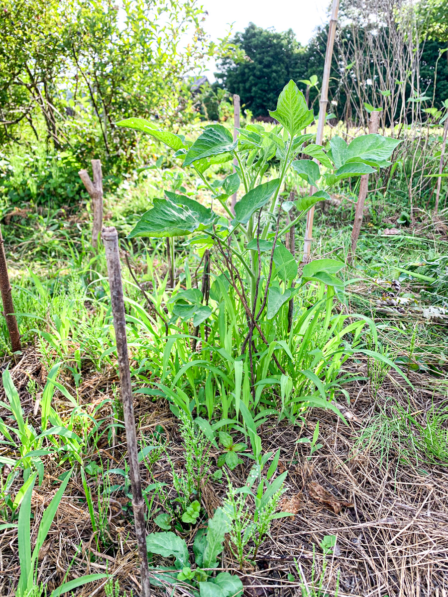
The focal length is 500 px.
> What's the camera's distance to the withered leaf at pixel (x=326, y=498)?
The image puts the withered leaf at pixel (x=326, y=498) at a depth of 1.22 m.
> What's the z-distance of the green leafy plant at pixel (x=259, y=269) from the camera?
The camera depth at the green leafy plant at pixel (x=259, y=269) is 1.27 m.
> From end to end, how long is the withered leaf at pixel (x=326, y=498)?
Taking its longest dimension, the withered leaf at pixel (x=326, y=498) measures about 0.11 m.
> What's the broad green leaf at pixel (x=49, y=517)'s width?
The broad green leaf at pixel (x=49, y=517) has a width of 0.02 m.
> In three-dimensional space, how far apart are the withered leaf at pixel (x=326, y=498) and the broad green leaf at pixel (x=49, y=517)?
Measured in 3D, the distance from the withered leaf at pixel (x=326, y=498) to the broad green leaf at pixel (x=49, y=517) is 0.64 m.
> longest dimension the green leafy plant at pixel (x=259, y=269)
From one end to the other, the green leafy plant at pixel (x=259, y=269) is roughly 0.98 m.
